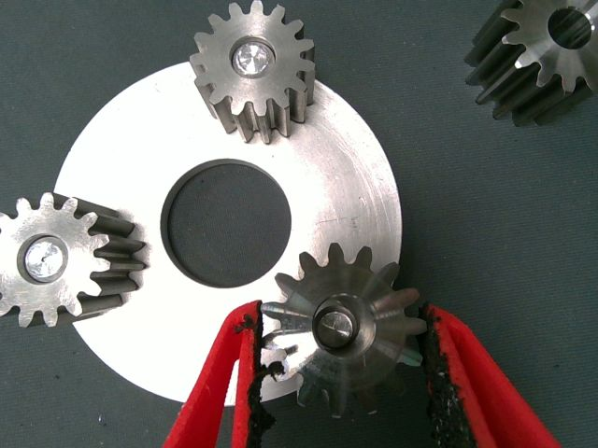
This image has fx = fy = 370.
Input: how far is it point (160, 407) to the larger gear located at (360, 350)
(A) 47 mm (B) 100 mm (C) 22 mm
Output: B
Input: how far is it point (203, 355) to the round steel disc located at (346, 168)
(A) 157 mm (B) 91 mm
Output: B
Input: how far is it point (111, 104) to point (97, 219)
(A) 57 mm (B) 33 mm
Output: A
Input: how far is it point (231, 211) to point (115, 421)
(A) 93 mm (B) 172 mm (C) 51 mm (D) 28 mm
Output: A
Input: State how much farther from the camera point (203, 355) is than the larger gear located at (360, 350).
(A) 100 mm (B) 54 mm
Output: B
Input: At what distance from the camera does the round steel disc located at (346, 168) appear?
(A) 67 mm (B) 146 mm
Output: B
